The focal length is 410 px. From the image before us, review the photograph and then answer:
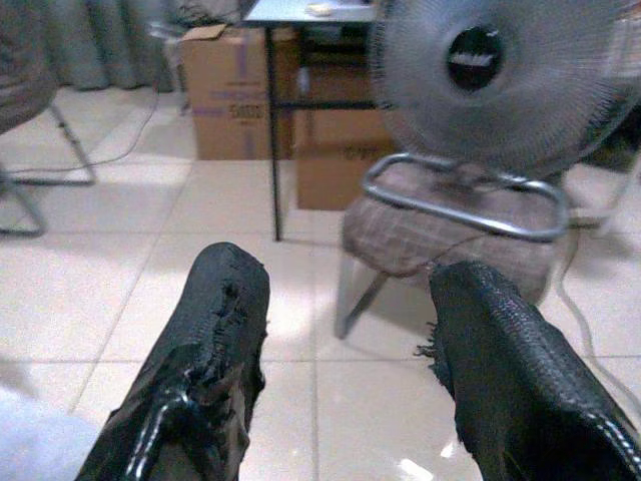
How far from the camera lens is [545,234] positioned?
73.6cm

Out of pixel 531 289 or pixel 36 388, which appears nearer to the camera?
pixel 531 289

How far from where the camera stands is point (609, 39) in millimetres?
605

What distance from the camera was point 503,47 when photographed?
640mm

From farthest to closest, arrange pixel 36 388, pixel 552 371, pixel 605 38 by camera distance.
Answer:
pixel 36 388 → pixel 605 38 → pixel 552 371

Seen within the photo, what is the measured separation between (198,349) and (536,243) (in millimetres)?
785

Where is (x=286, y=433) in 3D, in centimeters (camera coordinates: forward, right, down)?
(88.2, -7.2, 42.5)

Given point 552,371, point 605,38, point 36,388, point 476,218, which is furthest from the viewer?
point 36,388

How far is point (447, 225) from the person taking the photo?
0.773 metres

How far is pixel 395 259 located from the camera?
0.795 metres

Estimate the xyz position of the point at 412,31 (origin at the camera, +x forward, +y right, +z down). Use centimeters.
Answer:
(71.3, 16.0, -35.8)

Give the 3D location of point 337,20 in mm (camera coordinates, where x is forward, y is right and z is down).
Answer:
(983, 40, -520)

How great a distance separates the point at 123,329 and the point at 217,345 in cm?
117.8

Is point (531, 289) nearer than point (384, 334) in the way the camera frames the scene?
Yes

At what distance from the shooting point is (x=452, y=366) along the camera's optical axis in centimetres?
8.7

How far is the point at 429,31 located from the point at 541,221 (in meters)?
0.413

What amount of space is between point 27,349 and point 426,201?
105.2 centimetres

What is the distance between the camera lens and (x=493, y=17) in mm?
641

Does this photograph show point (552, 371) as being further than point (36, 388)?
No

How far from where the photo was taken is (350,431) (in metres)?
0.887

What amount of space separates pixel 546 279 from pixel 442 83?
379 millimetres

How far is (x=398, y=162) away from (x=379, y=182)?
0.122 metres

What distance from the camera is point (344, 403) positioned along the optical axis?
3.069 feet
